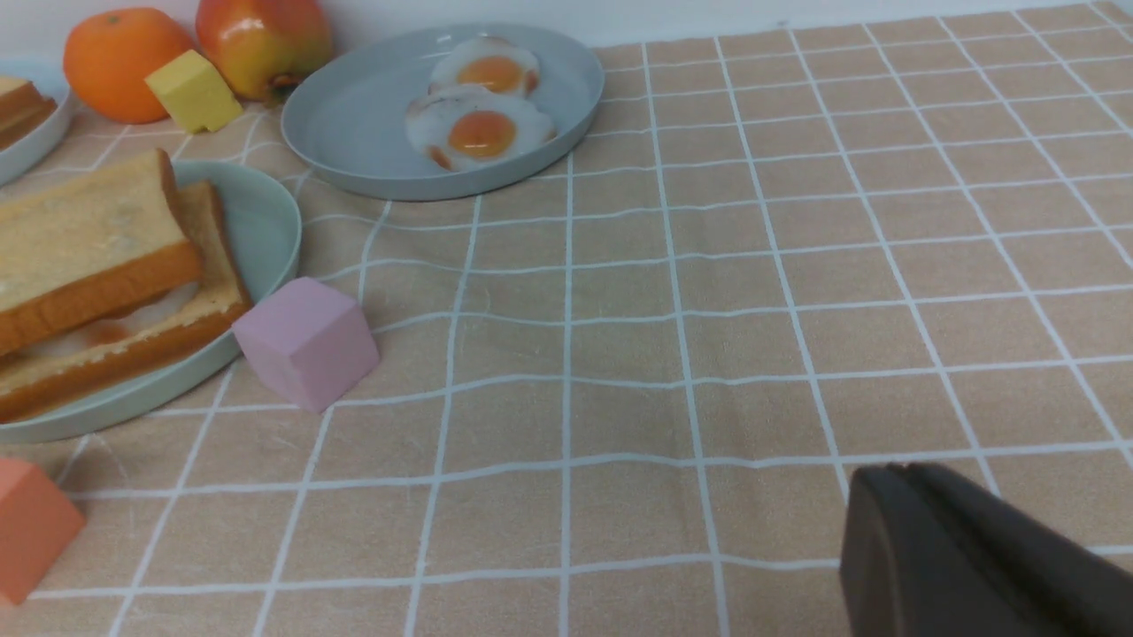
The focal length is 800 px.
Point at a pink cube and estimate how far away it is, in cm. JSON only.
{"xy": [304, 337], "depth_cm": 32.1}
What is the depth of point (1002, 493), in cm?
28.5
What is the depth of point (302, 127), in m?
0.500
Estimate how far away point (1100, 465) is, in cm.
29.0
